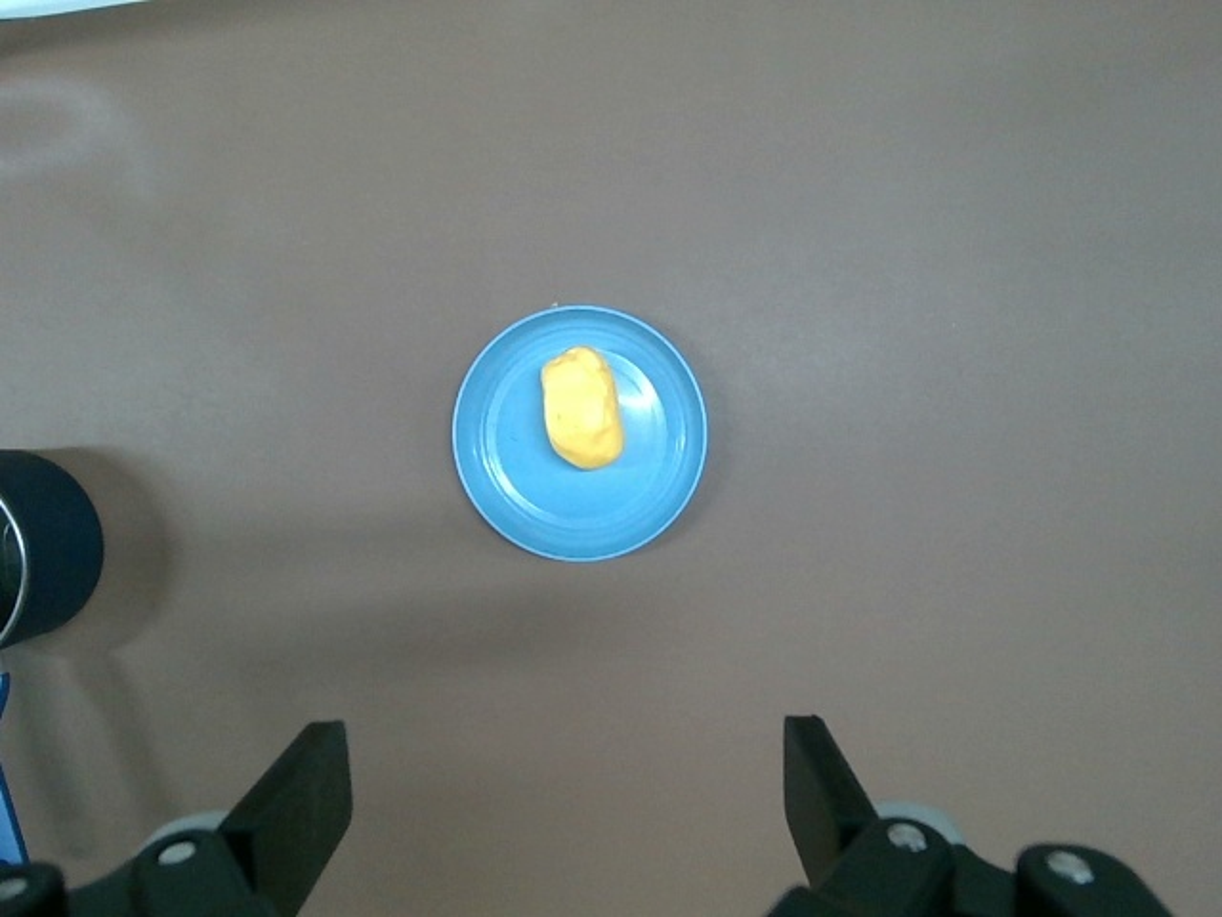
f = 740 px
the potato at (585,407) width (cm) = 6
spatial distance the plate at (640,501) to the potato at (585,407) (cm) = 9
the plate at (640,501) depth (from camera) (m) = 0.59
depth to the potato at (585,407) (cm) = 55
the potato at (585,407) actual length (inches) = 4
